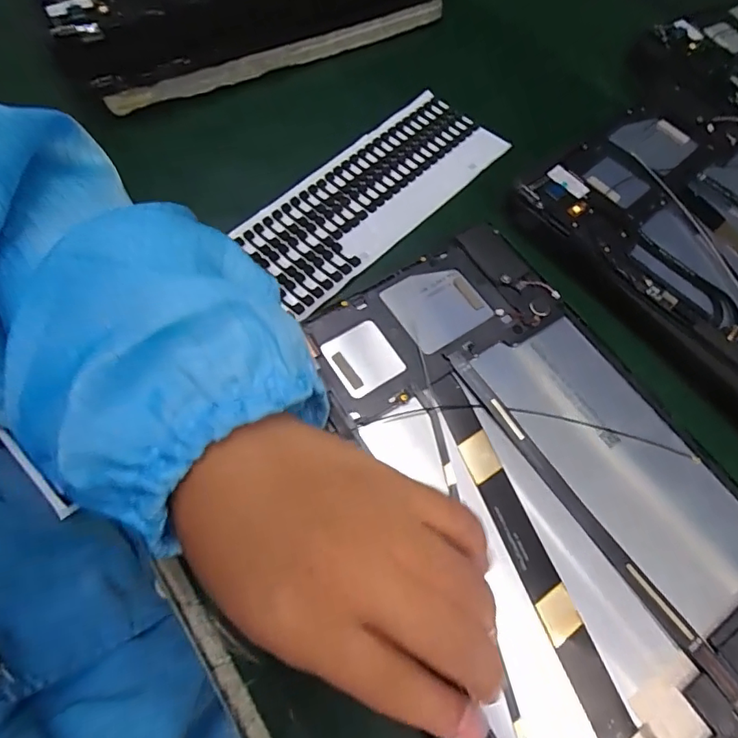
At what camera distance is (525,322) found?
0.240 metres

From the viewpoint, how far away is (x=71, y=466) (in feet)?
0.571

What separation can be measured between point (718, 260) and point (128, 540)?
0.363 meters

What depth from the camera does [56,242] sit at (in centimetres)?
20.4

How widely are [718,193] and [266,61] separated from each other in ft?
0.972

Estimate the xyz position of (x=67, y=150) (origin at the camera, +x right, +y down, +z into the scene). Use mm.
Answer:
(-137, -102, 244)

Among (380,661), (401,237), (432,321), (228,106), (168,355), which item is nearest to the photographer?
(380,661)

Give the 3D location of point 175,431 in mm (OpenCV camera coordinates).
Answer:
(-61, 19, 173)

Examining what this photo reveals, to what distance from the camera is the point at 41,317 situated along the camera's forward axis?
188mm

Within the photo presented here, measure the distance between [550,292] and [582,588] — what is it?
13.0cm

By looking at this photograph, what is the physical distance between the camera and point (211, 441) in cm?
17.2

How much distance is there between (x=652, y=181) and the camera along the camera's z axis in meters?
0.274

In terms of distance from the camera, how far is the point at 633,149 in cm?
28.4

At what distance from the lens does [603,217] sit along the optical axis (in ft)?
0.864

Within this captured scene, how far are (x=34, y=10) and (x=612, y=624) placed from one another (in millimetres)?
418

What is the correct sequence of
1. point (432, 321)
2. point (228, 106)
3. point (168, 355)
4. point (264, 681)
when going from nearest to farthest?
1. point (168, 355)
2. point (264, 681)
3. point (432, 321)
4. point (228, 106)

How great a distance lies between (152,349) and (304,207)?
6.25 inches

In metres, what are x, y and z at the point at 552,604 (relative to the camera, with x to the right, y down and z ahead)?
(0.069, 0.086, 0.191)

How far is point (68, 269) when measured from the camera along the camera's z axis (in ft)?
0.630

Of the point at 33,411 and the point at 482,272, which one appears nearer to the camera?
the point at 33,411

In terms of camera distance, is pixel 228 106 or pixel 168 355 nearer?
pixel 168 355

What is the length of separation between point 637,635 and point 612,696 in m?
0.022

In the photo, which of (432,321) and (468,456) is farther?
(432,321)
